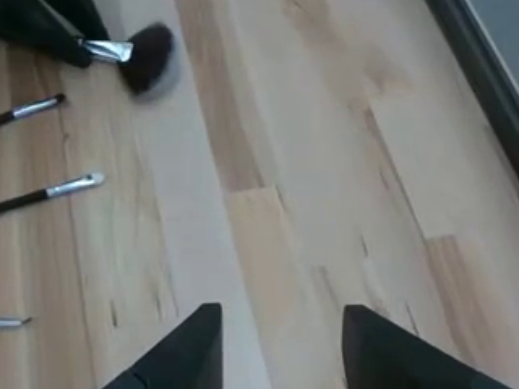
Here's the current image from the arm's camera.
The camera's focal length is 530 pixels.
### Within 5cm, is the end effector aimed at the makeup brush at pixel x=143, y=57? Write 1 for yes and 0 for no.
0

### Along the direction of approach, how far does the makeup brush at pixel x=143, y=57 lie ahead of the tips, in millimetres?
Counting only the direction the gripper points, the makeup brush at pixel x=143, y=57 is ahead of the jaw tips by 317mm.

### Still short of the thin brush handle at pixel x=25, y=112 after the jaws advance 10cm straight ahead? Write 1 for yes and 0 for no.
1

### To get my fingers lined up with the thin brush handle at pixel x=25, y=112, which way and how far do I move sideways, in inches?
The side-to-side move that centers the gripper on the thin brush handle at pixel x=25, y=112 is 6in to the left.

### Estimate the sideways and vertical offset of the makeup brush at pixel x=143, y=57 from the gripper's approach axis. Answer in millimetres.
To line the gripper up with the makeup brush at pixel x=143, y=57 in its own frame, it should move 78mm to the left and 40mm up.

